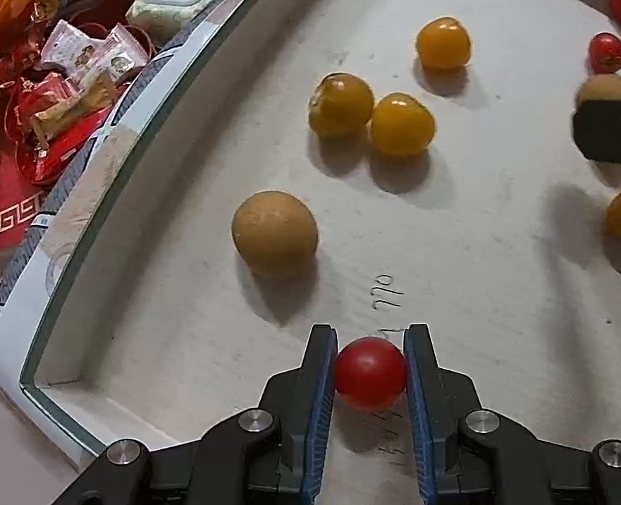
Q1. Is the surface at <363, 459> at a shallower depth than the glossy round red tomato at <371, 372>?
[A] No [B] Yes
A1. A

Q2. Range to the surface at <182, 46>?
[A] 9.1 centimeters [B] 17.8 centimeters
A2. B

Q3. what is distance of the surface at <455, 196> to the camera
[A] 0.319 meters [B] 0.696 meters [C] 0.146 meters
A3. C

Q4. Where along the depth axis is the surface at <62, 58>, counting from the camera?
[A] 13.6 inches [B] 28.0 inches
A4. A

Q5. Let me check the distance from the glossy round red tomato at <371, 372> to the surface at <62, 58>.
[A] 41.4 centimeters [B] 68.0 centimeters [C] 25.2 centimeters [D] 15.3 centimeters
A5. A

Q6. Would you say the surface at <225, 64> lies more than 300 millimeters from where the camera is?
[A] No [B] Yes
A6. A

